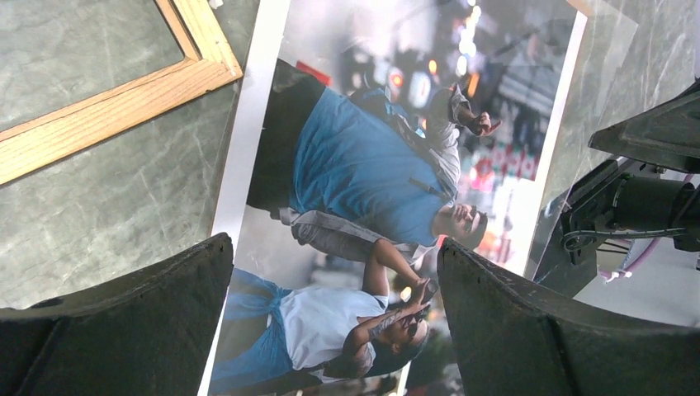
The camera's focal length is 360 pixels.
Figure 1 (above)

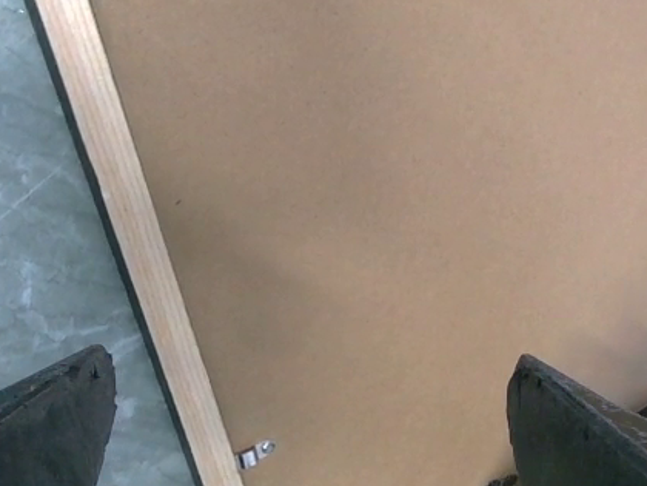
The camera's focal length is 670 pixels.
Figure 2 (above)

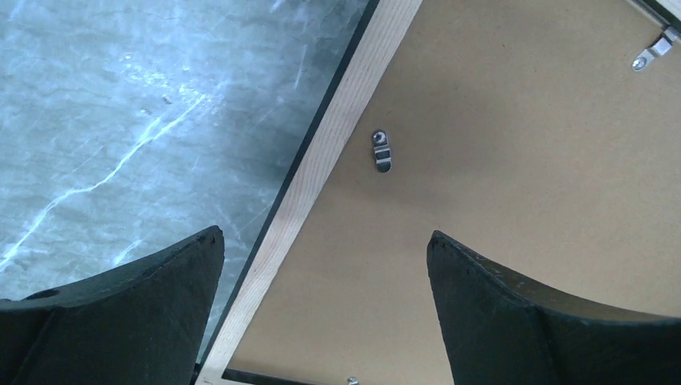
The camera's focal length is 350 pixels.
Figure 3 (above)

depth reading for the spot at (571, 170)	20 cm
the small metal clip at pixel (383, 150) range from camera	18 cm
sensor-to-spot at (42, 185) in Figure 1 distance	17 cm
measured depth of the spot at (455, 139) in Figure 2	29 cm
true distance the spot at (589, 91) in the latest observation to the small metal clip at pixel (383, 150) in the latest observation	11 cm
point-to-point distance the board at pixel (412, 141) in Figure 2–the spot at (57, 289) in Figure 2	15 cm
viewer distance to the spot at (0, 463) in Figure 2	10 cm
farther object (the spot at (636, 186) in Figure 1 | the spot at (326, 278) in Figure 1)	the spot at (636, 186) in Figure 1
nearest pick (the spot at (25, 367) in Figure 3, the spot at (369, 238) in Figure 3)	the spot at (25, 367) in Figure 3
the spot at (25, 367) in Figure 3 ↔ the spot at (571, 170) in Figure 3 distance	24 cm
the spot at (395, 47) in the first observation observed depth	25 cm
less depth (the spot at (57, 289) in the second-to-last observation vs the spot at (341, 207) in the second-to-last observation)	the spot at (57, 289) in the second-to-last observation
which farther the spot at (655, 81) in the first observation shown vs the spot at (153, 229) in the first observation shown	the spot at (655, 81) in the first observation shown
